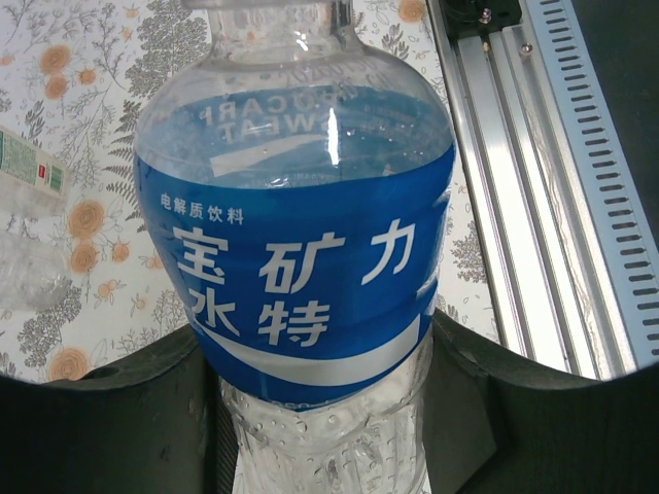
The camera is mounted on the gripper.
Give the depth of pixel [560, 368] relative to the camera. Around 30.7 centimetres.
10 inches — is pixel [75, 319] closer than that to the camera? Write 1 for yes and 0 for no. 0
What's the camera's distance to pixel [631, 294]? It's about 31.2 centimetres away.
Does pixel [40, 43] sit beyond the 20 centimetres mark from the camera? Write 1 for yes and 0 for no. 1
